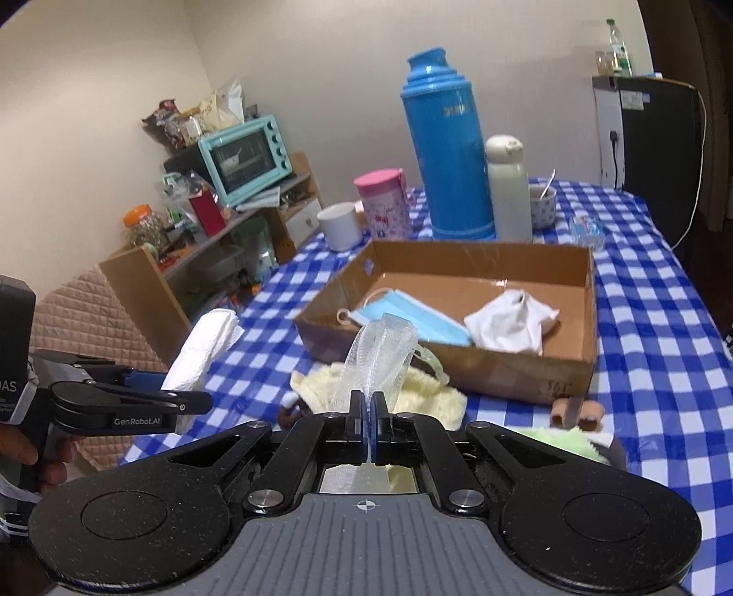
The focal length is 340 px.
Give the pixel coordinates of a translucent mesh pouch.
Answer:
(380, 358)

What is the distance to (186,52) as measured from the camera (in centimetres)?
111.2

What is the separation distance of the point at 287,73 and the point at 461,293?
1289 millimetres

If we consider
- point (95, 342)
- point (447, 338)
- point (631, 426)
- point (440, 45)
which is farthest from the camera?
point (440, 45)

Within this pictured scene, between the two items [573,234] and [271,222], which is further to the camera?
[271,222]

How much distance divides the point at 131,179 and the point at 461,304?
1289 mm

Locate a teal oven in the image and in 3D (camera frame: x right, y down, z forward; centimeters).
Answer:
[248, 158], at (-46.4, -62.5, 119.4)

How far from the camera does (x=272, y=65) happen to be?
3.756 feet

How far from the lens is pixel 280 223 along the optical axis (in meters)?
1.290

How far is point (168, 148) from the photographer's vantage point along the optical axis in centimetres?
114.7

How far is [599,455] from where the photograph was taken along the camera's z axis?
20.8 centimetres

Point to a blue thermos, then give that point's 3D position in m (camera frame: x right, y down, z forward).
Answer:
(447,151), at (0.133, -0.269, 0.501)

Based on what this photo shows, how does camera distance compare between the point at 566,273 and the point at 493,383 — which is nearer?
the point at 493,383

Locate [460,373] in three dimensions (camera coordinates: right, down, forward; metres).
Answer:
(0.092, 0.054, 0.322)

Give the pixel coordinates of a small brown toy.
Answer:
(575, 413)

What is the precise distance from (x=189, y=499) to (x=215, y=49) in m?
1.847

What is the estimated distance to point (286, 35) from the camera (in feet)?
3.416

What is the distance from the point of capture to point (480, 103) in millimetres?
1003

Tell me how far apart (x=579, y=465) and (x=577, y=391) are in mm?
251

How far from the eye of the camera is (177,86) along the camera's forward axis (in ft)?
3.686

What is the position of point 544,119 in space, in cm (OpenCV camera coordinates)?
(63.1, -69.9, 94.2)
